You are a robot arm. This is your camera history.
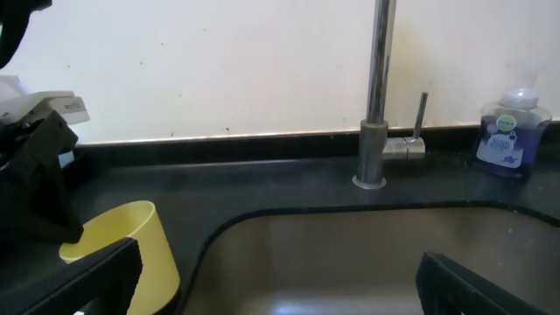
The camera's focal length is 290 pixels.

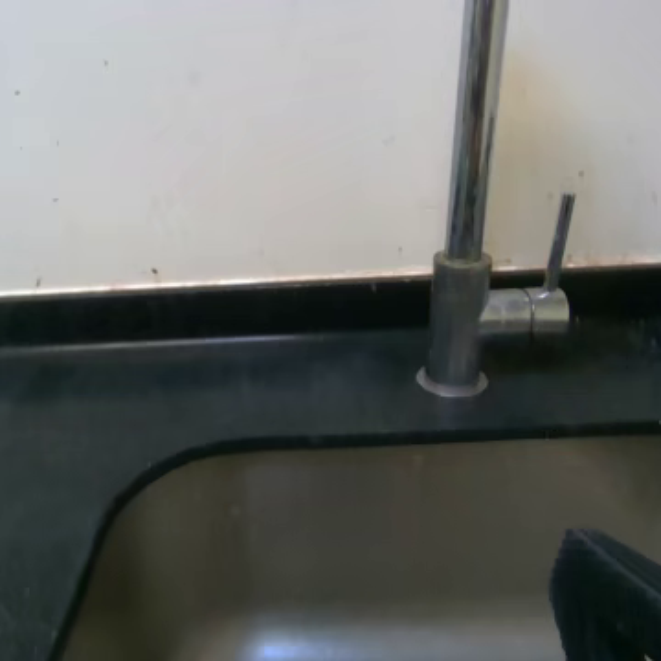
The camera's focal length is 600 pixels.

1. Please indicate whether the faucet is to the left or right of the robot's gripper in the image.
Right
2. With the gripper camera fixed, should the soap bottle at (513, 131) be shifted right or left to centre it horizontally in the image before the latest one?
Left
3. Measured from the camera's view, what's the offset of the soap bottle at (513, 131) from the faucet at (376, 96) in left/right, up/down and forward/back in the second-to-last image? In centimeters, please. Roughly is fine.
17 cm to the right, 4 cm down and 1 cm back
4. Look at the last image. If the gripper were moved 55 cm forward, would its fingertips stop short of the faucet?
No
